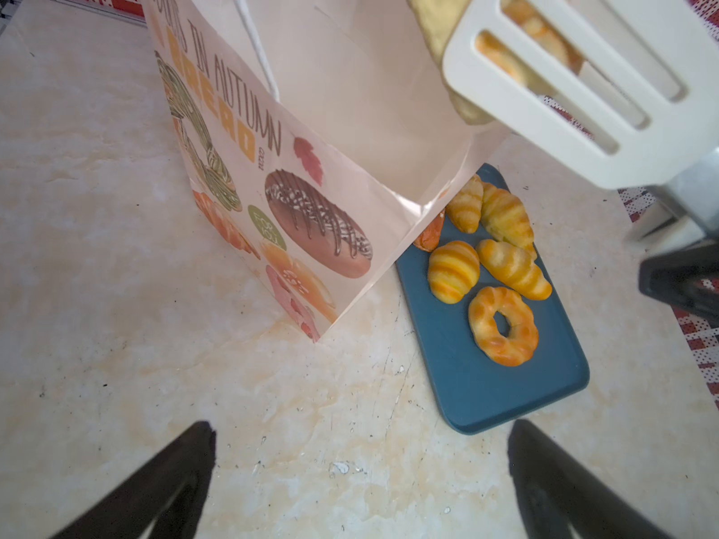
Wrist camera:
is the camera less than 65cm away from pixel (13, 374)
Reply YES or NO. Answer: YES.
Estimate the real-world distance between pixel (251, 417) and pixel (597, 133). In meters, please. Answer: 0.329m.
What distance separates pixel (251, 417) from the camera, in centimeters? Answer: 30.4cm.
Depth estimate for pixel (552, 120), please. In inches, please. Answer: 3.8in.
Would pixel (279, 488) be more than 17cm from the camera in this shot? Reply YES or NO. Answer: YES.
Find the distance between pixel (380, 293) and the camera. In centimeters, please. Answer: 40.2cm.
